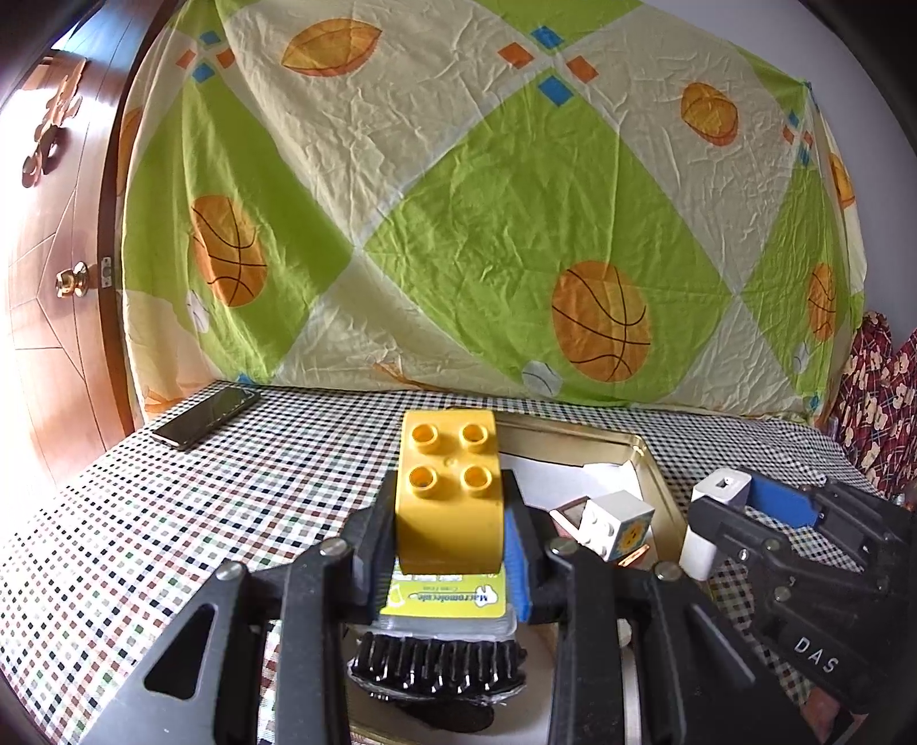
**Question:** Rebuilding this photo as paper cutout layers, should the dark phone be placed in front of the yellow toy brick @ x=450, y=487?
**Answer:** no

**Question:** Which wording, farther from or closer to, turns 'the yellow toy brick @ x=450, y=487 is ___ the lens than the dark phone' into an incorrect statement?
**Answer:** farther from

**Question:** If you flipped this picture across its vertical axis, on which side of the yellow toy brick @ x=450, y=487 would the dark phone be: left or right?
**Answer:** right

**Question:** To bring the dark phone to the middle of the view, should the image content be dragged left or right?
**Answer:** right

